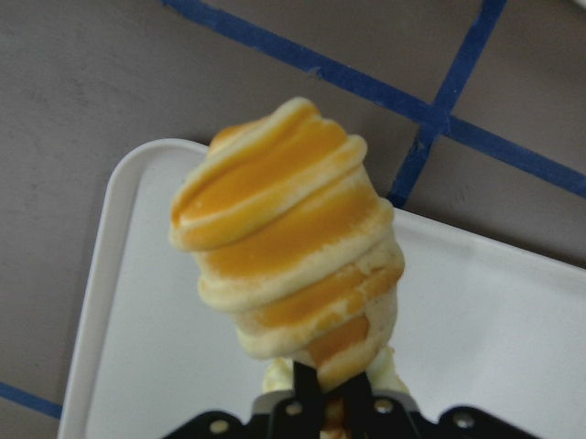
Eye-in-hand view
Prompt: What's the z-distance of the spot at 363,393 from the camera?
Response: It's 12.3 cm away.

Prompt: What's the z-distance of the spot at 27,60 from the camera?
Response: It's 20.3 cm away.

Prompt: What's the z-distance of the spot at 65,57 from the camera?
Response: It's 20.2 cm away.

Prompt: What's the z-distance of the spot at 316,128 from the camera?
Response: It's 13.3 cm away.

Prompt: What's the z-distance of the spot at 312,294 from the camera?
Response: It's 12.9 cm away.

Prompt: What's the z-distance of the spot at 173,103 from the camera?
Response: It's 20.6 cm away.

